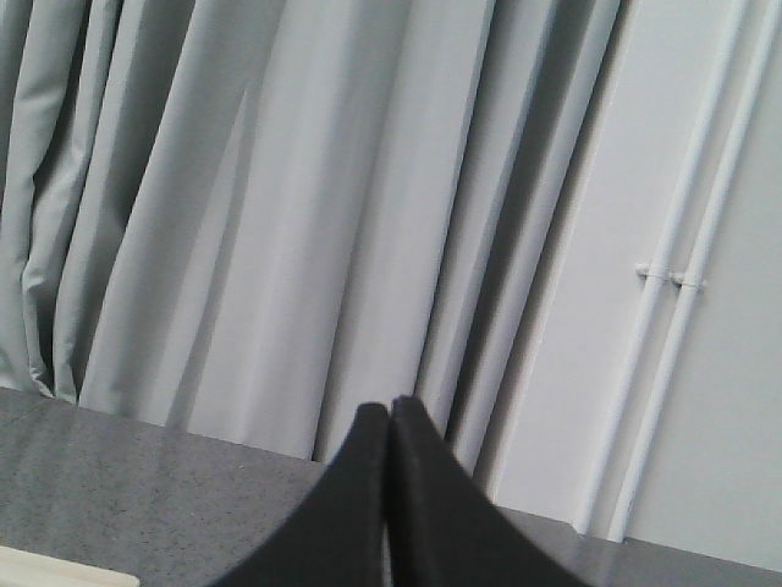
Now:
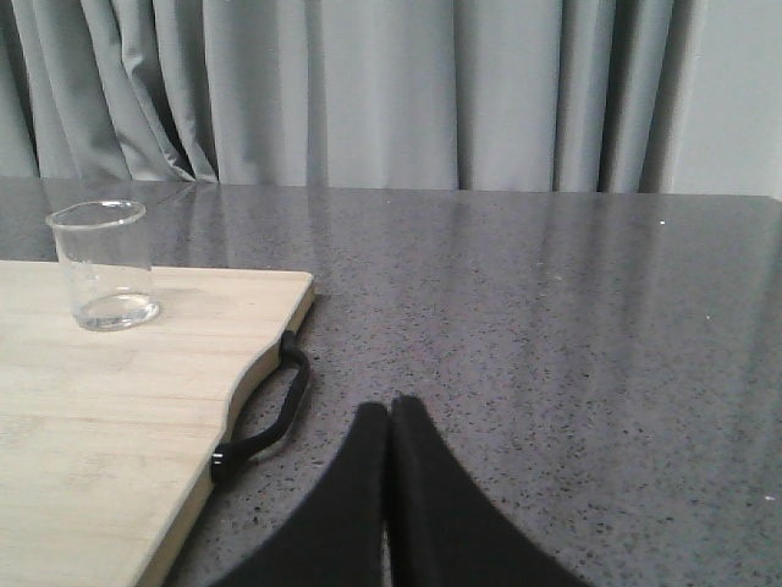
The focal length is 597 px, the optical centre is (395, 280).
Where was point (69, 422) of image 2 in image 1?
out of view
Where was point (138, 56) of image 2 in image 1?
[40, 278]
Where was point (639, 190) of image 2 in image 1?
hidden
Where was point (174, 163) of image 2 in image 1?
[37, 377]
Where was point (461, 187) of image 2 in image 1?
[313, 458]
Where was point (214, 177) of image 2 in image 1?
[74, 399]
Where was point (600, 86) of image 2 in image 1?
[447, 398]
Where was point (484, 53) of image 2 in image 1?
[358, 348]
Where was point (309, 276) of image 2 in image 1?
[136, 580]
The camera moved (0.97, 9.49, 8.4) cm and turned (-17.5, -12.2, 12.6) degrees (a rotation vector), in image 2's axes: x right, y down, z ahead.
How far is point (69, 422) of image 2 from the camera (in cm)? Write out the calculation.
In image 1: out of view, so can't triangulate
Estimated depth ≈ 24.5 cm
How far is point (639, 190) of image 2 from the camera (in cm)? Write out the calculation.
In image 1: hidden, so can't triangulate
Estimated depth ≈ 69.6 cm
